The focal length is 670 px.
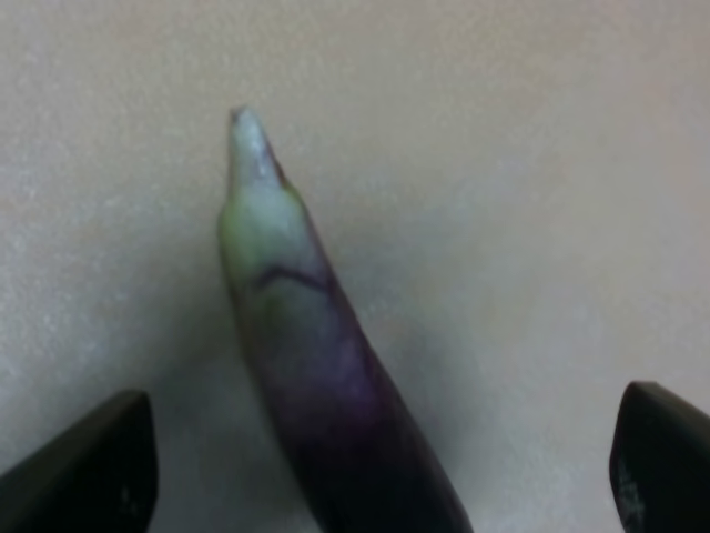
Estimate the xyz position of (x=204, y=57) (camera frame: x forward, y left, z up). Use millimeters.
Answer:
(132, 31, 41)

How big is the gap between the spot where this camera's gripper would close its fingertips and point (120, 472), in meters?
0.045

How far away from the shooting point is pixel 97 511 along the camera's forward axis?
0.101 m

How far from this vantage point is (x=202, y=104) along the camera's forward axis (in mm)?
134

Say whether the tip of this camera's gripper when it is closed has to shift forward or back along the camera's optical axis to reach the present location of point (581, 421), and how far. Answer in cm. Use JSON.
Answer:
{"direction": "forward", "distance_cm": 7.3}

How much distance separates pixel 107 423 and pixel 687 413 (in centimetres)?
9.0

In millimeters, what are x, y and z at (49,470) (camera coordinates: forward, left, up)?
(93, 43, -27)

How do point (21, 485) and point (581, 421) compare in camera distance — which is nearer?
point (21, 485)

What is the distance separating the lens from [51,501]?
0.290 feet

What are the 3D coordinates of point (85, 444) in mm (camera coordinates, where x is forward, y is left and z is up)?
(100, 40, -26)

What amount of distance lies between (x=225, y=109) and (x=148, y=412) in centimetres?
6.1

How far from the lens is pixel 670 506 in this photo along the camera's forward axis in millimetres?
105

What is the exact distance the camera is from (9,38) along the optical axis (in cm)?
11.8

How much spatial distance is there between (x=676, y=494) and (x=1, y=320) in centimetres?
12.1

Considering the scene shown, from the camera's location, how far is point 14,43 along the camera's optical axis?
11.9 centimetres

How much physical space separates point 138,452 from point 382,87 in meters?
0.089

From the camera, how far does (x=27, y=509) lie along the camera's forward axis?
0.084 metres

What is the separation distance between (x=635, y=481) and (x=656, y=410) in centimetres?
1.6

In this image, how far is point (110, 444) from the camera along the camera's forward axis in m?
0.105

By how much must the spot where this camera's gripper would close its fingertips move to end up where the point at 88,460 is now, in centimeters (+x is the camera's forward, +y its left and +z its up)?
(-2.6, 4.3, 0.3)

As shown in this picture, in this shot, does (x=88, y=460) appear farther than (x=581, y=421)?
No

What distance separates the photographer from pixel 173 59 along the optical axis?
0.426 ft
